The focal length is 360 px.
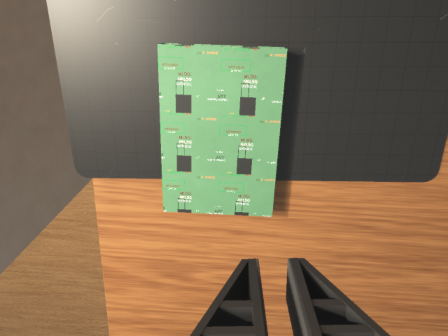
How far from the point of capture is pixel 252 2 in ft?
1.17

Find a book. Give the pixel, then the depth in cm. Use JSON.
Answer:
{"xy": [220, 126], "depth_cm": 37.9}

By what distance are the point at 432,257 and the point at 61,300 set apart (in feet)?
4.43

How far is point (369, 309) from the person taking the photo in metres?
0.49

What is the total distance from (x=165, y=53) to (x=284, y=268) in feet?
1.00

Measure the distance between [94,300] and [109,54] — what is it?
48.94 inches

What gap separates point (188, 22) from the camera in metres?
0.37

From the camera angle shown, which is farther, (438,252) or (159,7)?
(438,252)

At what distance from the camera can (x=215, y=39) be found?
37.1cm

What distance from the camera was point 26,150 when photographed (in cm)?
76.1

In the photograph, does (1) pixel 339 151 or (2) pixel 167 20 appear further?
(1) pixel 339 151

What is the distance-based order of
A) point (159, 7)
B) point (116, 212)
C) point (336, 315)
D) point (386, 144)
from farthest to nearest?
point (116, 212), point (386, 144), point (159, 7), point (336, 315)

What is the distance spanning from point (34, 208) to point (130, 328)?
0.42 metres

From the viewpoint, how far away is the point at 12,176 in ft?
2.35

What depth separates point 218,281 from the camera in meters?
0.49

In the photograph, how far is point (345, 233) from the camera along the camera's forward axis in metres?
0.45

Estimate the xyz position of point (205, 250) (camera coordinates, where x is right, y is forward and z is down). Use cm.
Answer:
(-2.4, 46.9, 10.7)

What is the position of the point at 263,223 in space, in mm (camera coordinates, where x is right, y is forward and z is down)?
(49, 450, 68)
